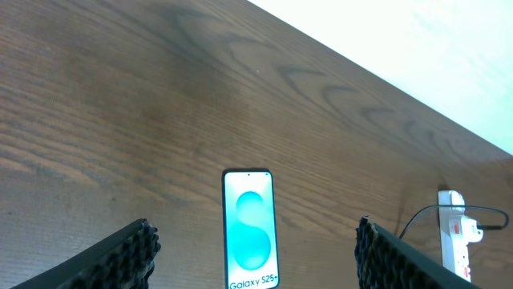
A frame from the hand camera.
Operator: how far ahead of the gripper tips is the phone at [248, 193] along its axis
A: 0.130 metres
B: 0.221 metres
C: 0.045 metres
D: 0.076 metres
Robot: B
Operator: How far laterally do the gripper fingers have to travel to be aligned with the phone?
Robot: 0.013 metres to the left.
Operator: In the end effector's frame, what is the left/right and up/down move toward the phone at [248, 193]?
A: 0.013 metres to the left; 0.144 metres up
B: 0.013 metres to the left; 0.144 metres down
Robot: B
